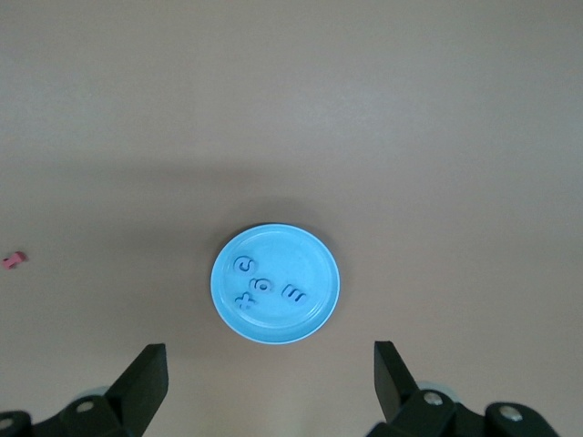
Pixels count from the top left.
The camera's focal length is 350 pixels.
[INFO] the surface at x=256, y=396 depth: 61cm
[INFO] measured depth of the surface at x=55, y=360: 59cm
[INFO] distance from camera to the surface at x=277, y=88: 50cm
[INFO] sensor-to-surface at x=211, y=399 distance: 61cm
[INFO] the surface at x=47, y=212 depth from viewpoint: 53cm
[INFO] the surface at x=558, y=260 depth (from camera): 57cm
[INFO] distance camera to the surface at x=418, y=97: 51cm
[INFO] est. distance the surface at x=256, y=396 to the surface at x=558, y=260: 55cm
